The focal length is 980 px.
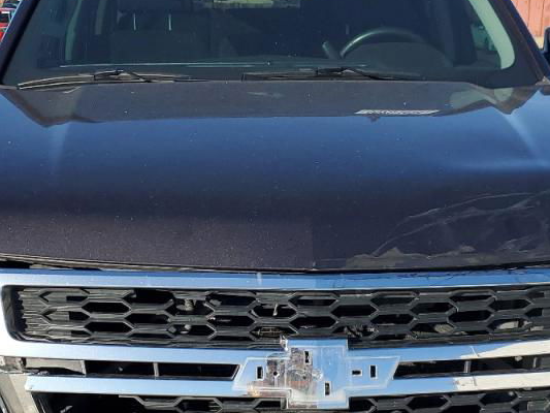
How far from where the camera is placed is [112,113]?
100 inches

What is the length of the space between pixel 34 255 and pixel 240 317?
16.1 inches

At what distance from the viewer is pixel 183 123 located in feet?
7.93

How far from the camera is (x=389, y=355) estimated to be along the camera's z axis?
1.82 meters

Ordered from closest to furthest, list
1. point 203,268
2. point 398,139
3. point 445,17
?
point 203,268 → point 398,139 → point 445,17

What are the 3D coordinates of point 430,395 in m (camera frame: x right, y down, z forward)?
(0.30, 0.37, 1.89)

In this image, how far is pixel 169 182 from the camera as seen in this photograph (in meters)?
2.02

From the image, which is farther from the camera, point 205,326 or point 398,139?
point 398,139

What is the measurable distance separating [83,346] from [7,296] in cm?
17

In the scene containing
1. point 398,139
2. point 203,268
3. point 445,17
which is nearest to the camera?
point 203,268

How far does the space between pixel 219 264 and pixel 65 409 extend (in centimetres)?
42

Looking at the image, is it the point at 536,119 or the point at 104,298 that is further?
the point at 536,119

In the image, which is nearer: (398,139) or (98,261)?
(98,261)

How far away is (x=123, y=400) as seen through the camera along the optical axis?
196 cm

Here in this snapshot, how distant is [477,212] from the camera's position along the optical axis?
195 cm

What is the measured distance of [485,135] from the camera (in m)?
2.37

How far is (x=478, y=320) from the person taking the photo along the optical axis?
189 centimetres

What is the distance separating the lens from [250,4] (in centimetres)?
339

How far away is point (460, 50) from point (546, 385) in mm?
1720

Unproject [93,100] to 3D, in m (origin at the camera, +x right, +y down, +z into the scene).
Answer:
(-0.49, -0.29, 2.70)

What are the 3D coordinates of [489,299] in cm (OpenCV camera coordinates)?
(41, 18, 188)

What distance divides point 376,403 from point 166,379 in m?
0.40

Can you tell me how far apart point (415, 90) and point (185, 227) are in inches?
48.2
